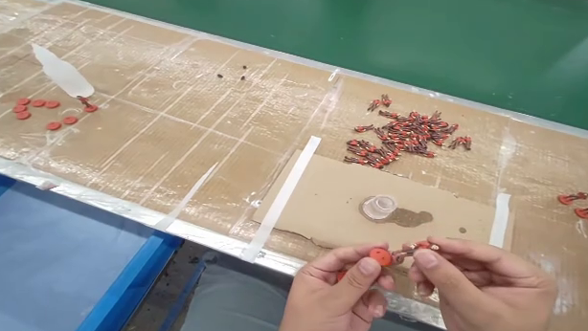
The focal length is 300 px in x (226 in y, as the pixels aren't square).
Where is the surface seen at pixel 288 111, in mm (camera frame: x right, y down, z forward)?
(-9, -112, 464)

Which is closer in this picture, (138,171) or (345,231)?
(345,231)

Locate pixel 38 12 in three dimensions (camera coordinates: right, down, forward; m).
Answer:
(-0.482, -0.383, 0.575)

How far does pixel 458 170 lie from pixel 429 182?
0.188ft

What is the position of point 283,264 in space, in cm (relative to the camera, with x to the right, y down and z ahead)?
(-1.2, 15.0, 34.0)

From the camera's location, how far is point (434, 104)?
48.6 centimetres

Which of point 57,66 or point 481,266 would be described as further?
point 57,66

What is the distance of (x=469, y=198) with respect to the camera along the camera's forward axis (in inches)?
15.51

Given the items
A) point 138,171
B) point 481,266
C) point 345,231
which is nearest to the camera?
point 481,266

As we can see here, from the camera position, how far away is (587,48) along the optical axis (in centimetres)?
66.1

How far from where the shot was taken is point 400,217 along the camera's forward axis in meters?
0.37

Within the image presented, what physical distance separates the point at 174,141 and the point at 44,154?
0.569 ft

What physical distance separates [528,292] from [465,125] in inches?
13.99

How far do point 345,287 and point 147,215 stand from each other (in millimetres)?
265

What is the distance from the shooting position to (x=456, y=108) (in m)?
0.49

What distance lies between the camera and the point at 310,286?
25.0 centimetres

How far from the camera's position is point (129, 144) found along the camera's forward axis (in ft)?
1.39

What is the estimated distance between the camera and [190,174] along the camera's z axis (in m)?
0.40

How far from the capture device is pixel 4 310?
1.680 feet

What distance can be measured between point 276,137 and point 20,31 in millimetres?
545

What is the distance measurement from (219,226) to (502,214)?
1.179 feet

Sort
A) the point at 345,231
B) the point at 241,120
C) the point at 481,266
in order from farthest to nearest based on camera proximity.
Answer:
the point at 241,120 > the point at 345,231 > the point at 481,266

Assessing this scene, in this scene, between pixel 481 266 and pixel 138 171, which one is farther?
pixel 138 171
